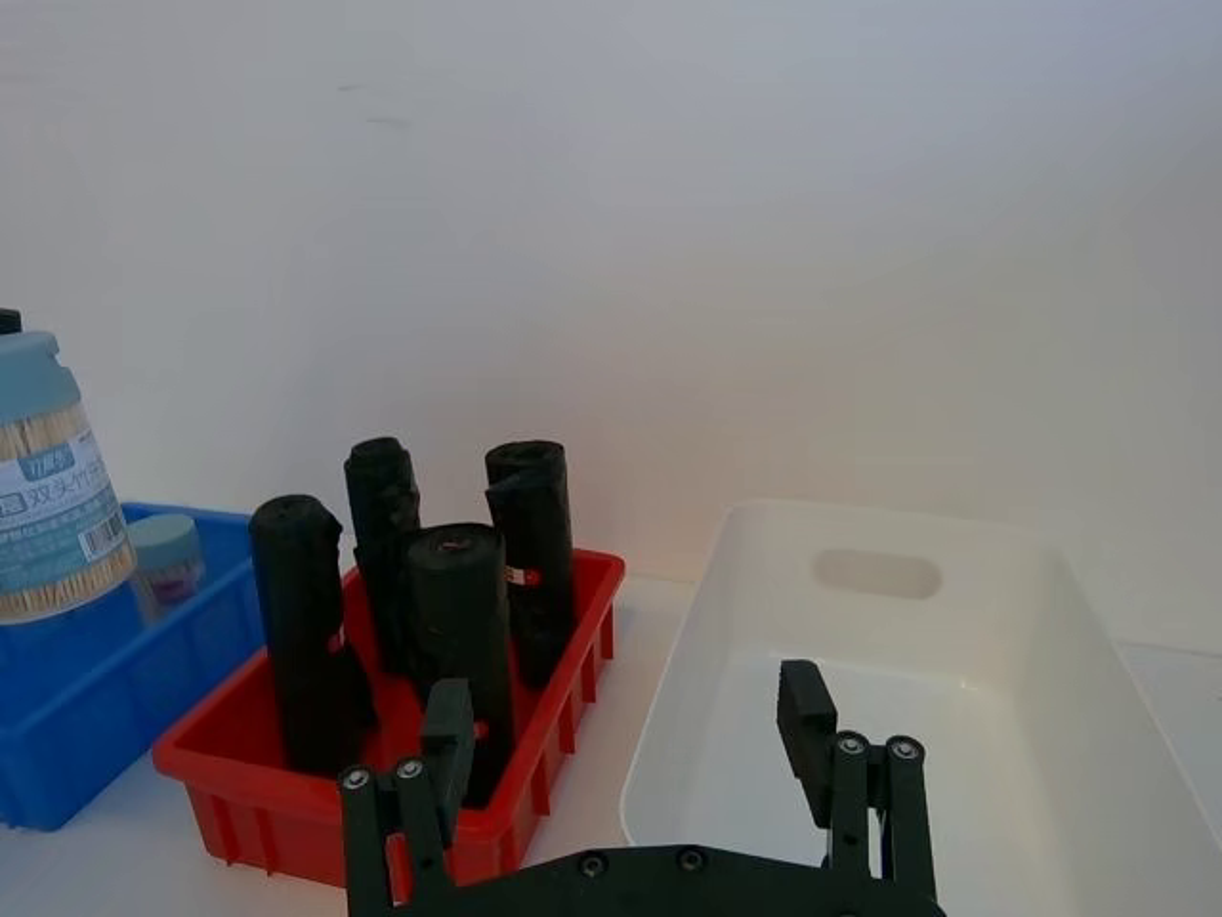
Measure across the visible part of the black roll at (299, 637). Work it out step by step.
Physical size ≈ 3.7 cm
Edges: (268, 643), (343, 630)
Size in pixels = √((343 - 268)² + (643 - 630)²) = 76 px
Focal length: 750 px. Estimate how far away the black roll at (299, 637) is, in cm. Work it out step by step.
Distance from the camera = focal length × physical size / size in pixels = 750 × 3.7 / 76 = 36.5 cm
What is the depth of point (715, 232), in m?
0.51
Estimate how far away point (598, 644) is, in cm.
48.5
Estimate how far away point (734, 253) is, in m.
0.51
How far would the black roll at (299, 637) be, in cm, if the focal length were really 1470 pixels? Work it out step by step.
Distance from the camera = focal length × physical size / size in pixels = 1470 × 3.7 / 76 = 71.6 cm
